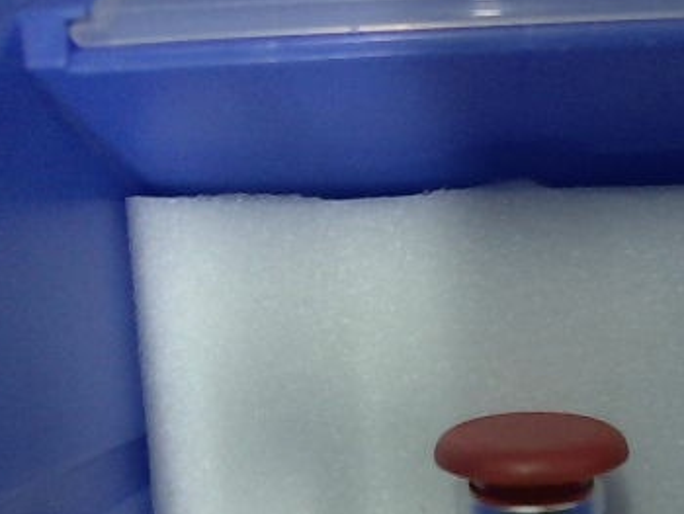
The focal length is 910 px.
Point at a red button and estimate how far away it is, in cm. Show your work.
Position in the image: (540, 452)
Edge pixels: (434, 458), (626, 458)
Apparent size = 626 − 434 = 192 px
Real size ≈ 3.7 cm
Depth = focal length × real size / apparent size = 910 × 3.7 / 192 = 17.5 cm
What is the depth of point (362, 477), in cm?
20.2
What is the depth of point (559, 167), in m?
0.193
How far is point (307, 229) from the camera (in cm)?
19.6
